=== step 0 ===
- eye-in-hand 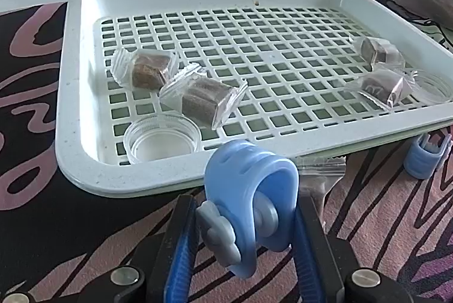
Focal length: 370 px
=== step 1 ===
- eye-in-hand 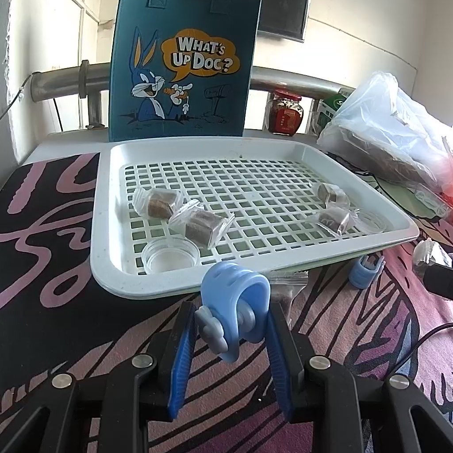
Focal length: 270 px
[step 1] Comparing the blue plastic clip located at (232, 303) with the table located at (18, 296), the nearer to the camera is the blue plastic clip.
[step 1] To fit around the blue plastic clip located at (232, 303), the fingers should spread 0.03 m.
